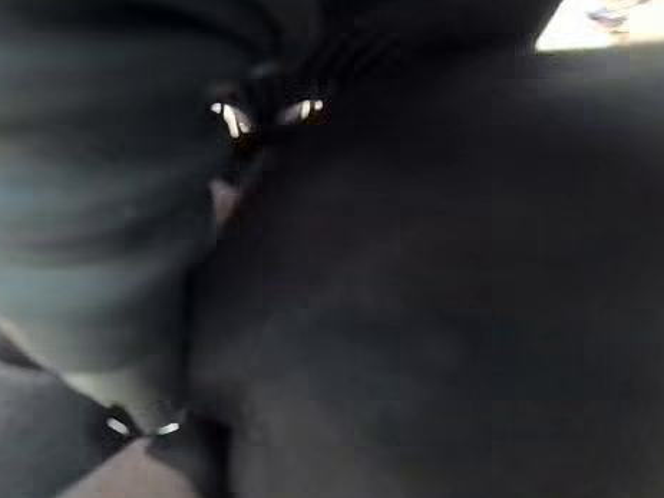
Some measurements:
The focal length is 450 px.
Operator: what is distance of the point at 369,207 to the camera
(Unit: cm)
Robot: Looks like 9.1 cm.
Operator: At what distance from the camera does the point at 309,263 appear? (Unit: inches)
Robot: It's about 3.5 in away.
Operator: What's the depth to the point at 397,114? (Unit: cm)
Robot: 9.5 cm or so.
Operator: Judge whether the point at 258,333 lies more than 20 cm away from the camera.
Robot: No.
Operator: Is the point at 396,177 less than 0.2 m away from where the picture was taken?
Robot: Yes.
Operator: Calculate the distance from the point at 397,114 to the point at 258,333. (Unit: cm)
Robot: Just about 5.1 cm.
